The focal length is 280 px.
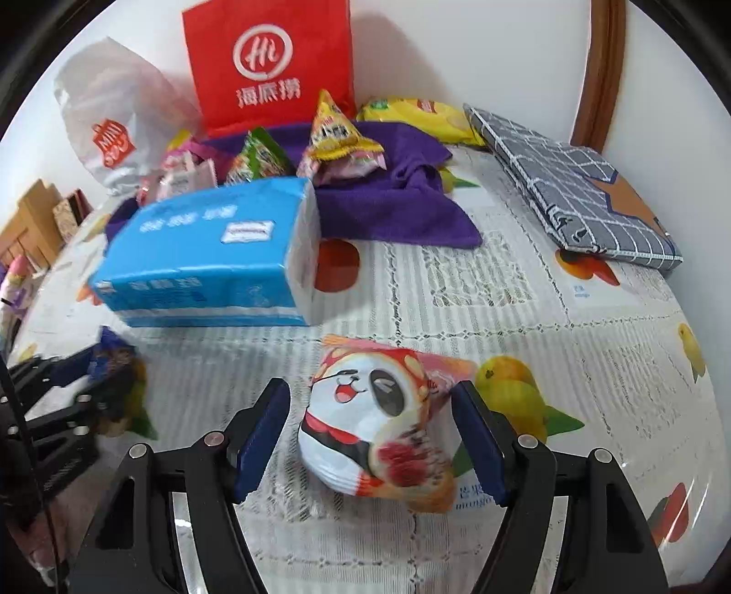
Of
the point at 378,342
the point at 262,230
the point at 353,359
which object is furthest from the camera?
the point at 378,342

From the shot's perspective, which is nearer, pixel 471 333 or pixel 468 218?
pixel 471 333

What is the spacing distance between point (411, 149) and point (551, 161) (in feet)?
0.744

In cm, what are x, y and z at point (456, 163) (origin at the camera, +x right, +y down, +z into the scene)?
(10.3, -17.7, 29.5)

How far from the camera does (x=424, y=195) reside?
18.7cm

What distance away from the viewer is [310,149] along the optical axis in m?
0.217

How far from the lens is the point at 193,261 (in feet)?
0.390

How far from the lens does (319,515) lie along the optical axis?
9.9cm

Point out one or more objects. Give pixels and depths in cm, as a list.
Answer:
- yellow snack bag (421, 114): 32.4 cm
- panda-print snack packet (375, 421): 8.8 cm
- grey checked folded cloth (580, 192): 24.6 cm

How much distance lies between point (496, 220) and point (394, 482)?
226 mm

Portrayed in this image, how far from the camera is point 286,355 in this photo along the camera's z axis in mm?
152

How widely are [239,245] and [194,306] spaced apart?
1.97 inches

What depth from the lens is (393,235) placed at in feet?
0.668

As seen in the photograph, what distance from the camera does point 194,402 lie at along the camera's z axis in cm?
13.1

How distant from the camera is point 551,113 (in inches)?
14.36

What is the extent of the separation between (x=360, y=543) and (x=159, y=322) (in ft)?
0.591

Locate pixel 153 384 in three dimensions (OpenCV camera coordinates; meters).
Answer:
(-0.139, 0.047, 0.136)

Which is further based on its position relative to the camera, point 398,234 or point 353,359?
point 398,234
